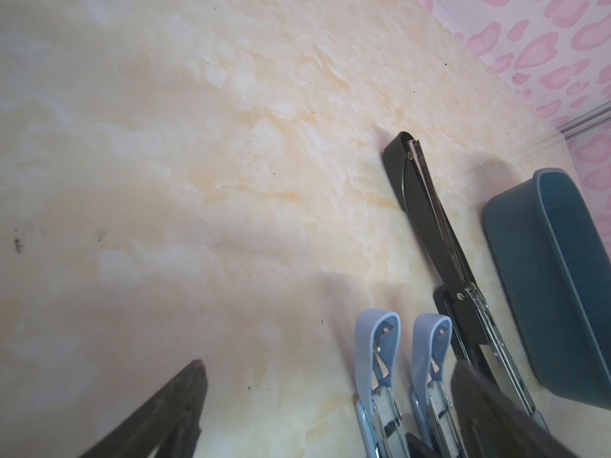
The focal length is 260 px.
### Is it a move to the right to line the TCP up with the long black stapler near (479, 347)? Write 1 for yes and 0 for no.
1

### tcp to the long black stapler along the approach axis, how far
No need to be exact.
9 centimeters.

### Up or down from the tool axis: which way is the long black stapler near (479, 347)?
Down.

